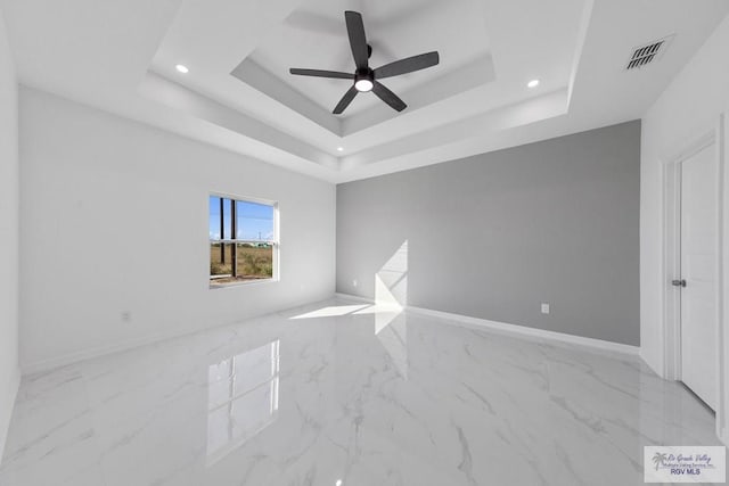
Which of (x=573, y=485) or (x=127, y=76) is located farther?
(x=127, y=76)

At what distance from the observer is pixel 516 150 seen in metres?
3.55

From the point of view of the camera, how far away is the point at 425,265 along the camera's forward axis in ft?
14.3

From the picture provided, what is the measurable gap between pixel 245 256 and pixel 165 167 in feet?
5.43

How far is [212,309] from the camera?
3.60m

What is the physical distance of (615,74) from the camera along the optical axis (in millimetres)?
2062

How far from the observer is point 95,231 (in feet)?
8.59

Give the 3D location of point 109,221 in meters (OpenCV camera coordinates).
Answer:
(-2.67, -0.23, 2.71)

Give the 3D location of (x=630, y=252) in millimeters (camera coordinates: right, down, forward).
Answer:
(2912, 100, 2828)

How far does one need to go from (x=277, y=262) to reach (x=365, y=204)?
199 cm

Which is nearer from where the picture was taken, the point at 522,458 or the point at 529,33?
the point at 522,458

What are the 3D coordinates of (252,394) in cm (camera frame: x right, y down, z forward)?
(-88, 119, 203)

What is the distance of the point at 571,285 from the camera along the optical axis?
315cm

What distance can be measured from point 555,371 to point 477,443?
1.41 metres

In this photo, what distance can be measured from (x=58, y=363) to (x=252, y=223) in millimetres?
2550

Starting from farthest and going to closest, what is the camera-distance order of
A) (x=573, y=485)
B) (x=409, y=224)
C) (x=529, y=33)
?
(x=409, y=224)
(x=529, y=33)
(x=573, y=485)

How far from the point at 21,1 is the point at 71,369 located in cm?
279

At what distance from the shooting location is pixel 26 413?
1.74 metres

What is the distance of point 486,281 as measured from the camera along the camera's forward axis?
3.76m

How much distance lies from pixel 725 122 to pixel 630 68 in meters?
0.78

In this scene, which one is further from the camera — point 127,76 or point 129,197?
point 129,197

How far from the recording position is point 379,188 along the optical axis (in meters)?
4.93

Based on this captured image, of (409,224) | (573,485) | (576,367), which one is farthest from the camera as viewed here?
(409,224)
